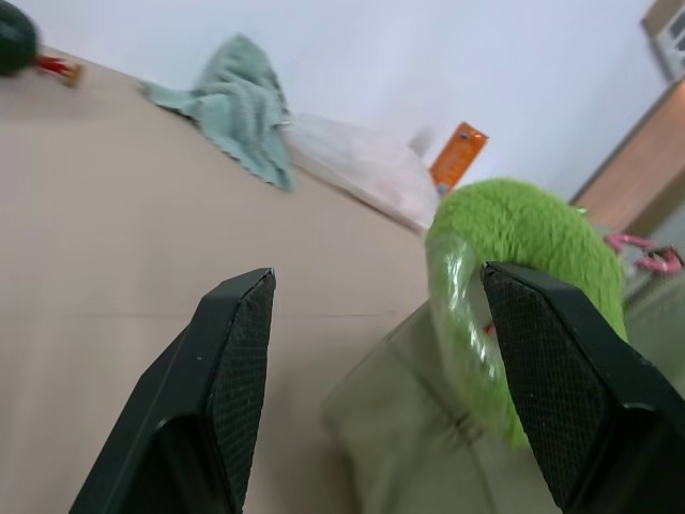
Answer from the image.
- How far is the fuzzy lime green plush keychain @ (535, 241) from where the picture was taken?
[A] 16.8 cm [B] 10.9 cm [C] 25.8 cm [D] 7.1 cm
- [B]
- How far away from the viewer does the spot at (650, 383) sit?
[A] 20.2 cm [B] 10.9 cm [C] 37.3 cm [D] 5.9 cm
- [D]
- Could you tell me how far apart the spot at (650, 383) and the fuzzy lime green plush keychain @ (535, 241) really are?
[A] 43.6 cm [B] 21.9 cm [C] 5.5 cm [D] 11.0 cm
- [C]
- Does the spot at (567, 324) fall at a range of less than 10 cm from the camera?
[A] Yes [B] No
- [A]
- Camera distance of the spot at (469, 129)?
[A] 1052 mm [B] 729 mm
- [B]
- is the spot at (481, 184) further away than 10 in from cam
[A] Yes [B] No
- [B]
